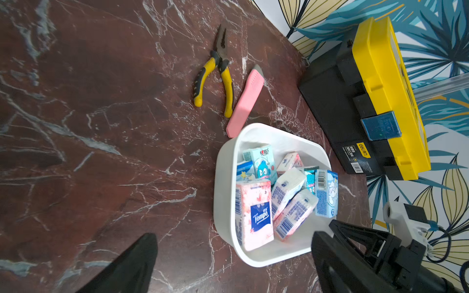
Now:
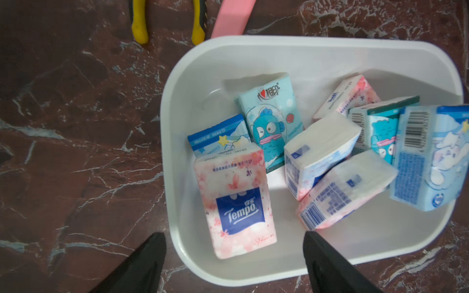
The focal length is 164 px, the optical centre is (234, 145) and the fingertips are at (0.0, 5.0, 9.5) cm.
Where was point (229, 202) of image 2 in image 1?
[256, 209]
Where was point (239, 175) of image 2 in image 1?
[262, 193]
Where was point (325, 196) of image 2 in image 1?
[293, 210]
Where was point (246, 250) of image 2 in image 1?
[261, 243]
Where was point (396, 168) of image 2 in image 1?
[317, 197]
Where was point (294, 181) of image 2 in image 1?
[276, 203]
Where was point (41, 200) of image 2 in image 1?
[75, 211]
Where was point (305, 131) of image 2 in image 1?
[284, 174]
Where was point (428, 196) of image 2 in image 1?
[329, 210]
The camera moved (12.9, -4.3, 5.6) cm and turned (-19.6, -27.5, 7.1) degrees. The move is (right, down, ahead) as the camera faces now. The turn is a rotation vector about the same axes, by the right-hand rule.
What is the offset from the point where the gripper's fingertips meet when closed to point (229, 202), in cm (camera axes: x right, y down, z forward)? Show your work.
In image 1: (256, 209)
Lens distortion: small
Without the rotation = (256, 209) rotated by (19.6, 27.5, -7.1) degrees = (350, 147)
Shift in x = 350 - 229 = 121 px
Pixels from centre = 350 - 234 = 116 px
Depth = (focal length · move right - pixels from centre · move ahead) / shift = (164 · 12.9 - 116 · 5.6) / 121 = (2115.6 - 649.6) / 121 = 1466 / 121 = 12.1 cm
Right of the camera ≈ -0.3 cm
Down from the camera ≈ 3.9 cm
From the fingertips = (right, down, depth) - fingertips = (-0.3, 3.9, 12.1) - (0.0, 5.0, 9.5) = (-0.3, -1.1, 2.6) cm
Between the fingers? no
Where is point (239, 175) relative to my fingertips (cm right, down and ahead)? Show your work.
In image 1: (262, 193)
Lens distortion: small
Without the rotation = (262, 193) rotated by (19.6, 27.5, -7.1) degrees = (359, 129)
Shift in x = 359 - 239 = 120 px
Pixels from centre = 359 - 234 = 125 px
Depth = (focal length · move right - pixels from centre · move ahead) / shift = (164 · 12.9 - 125 · 5.6) / 120 = (2115.6 - 700) / 120 = 1415.6 / 120 = 11.8 cm
Right of the camera ≈ 0.4 cm
Down from the camera ≈ 2.0 cm
From the fingertips = (right, down, depth) - fingertips = (0.4, 2.0, 11.8) - (0.0, 5.0, 9.5) = (0.4, -3.0, 2.3) cm
Between the fingers? no
